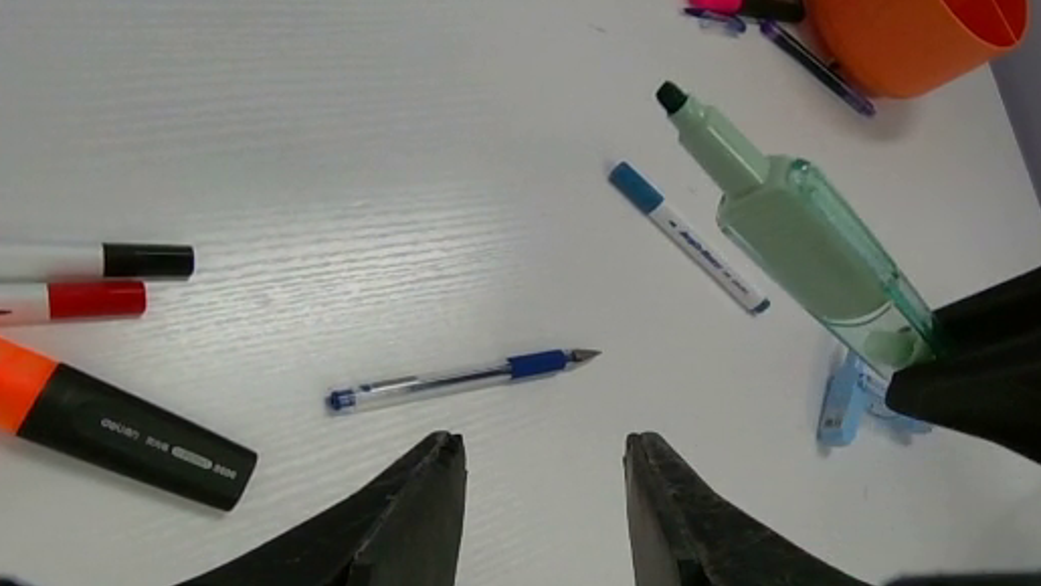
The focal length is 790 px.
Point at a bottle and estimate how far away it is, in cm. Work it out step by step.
Position in the image: (781, 211)
Opposite edges: (755, 262), (831, 186)
Span in the image = √((831 − 755)² + (262 − 186)²) = 107 px
Physical span ≈ 2.4 cm
Depth = focal length × physical span / span in the image = 790 × 2.4 / 107 = 17.7 cm
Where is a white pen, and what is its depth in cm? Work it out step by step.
Position in the image: (623, 176)
Opposite edges: (614, 167), (763, 310)
Span in the image = √((763 − 614)² + (310 − 167)²) = 207 px
Physical span ≈ 12.2 cm
Depth = focal length × physical span / span in the image = 790 × 12.2 / 207 = 46.6 cm
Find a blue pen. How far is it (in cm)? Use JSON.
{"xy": [387, 393], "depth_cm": 33.4}
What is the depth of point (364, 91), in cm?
36.2
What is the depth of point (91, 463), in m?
0.27
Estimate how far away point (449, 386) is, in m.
0.35
